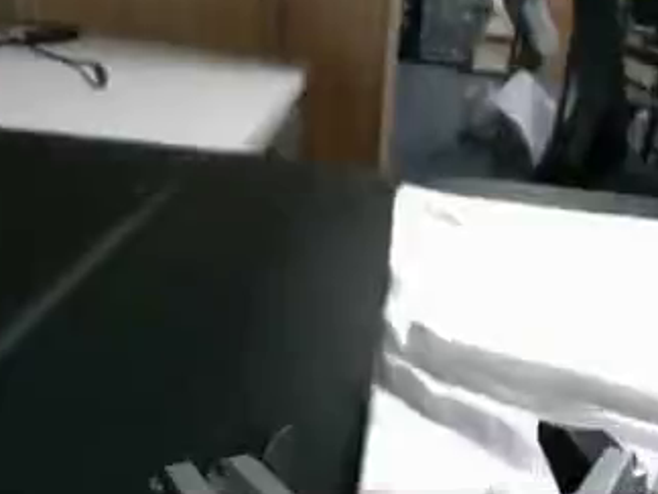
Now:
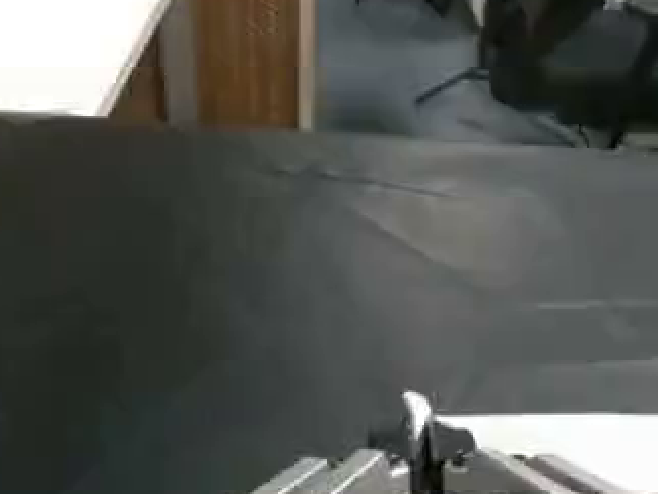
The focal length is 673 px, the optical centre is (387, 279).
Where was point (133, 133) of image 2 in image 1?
[276, 161]
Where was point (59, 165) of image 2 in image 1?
[234, 171]
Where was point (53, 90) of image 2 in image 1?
[223, 146]
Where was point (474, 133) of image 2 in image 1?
hidden
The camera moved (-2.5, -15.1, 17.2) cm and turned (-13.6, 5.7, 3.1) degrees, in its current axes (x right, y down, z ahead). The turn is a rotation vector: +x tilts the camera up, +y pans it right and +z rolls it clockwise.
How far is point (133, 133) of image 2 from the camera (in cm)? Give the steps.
Match in image 1: (276, 161)
Lens distortion: small
Without the rotation = (276, 161) rotated by (13.6, -5.7, -3.1) degrees = (183, -10)
Disparity in y = -10 - 133 = -143 px
Pixels from centre = -10 - 279 = -289 px
Depth = (focal length · move down - pixels from centre · move ahead) / disparity = (673 · (-15.1) - (-289) · 17.2) / (-143) = (-10162.3 - (-4970.8)) / (-143) = -5191.5 / (-143) = 36.3 cm
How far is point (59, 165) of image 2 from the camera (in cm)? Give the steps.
Match in image 1: (234, 171)
Lens distortion: small
Without the rotation = (234, 171) rotated by (13.6, -5.7, -3.1) degrees = (137, 3)
Disparity in y = 3 - 165 = -162 px
Pixels from centre = 3 - 279 = -276 px
Depth = (focal length · move down - pixels from centre · move ahead) / disparity = (673 · (-15.1) - (-276) · 17.2) / (-162) = (-10162.3 - (-4747.2)) / (-162) = -5415.1 / (-162) = 33.4 cm
